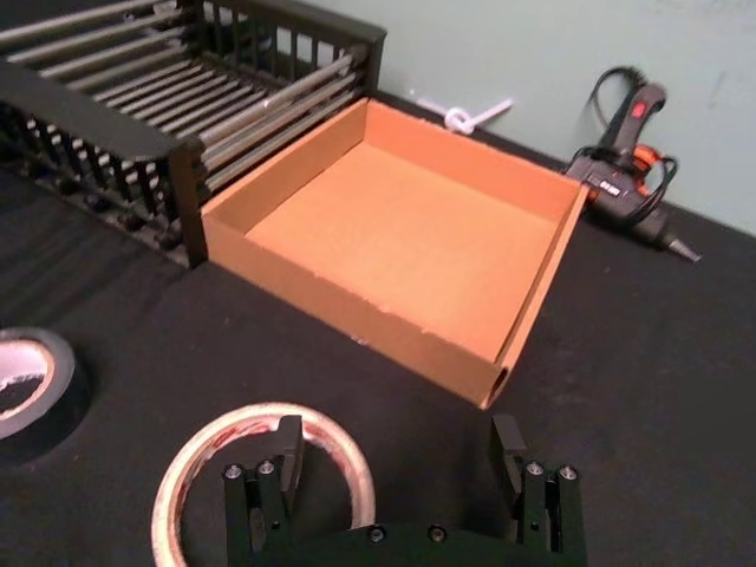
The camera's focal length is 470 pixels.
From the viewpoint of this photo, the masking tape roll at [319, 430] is 22.6 cm away.
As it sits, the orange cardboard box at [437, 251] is 3.7 cm tall.
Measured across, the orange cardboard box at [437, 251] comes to 19.9 cm.
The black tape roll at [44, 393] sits 20.1 cm from the camera.
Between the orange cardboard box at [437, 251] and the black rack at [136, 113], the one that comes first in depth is the orange cardboard box.
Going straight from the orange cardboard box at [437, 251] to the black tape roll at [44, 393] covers 24.3 cm.
